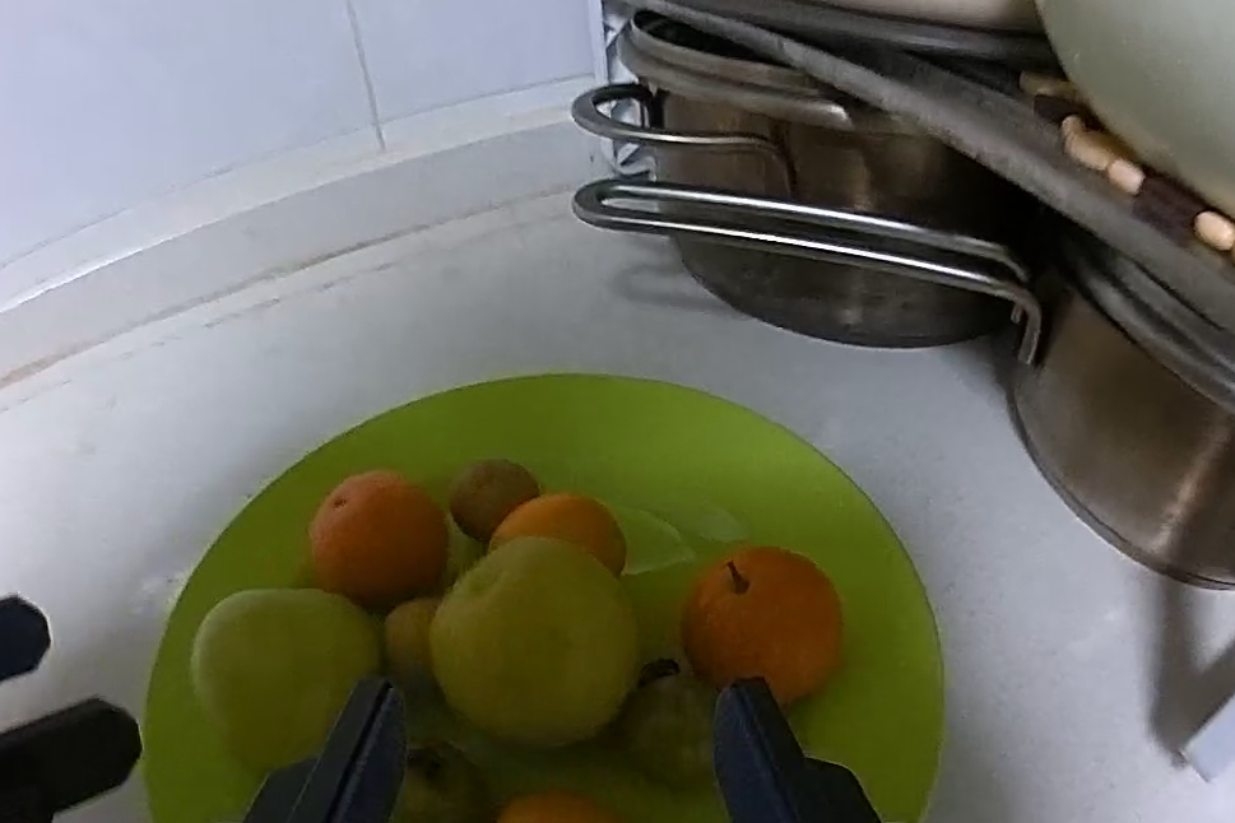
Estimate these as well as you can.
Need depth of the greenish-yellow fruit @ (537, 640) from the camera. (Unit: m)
0.169m.
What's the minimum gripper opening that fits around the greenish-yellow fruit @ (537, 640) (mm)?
46mm.
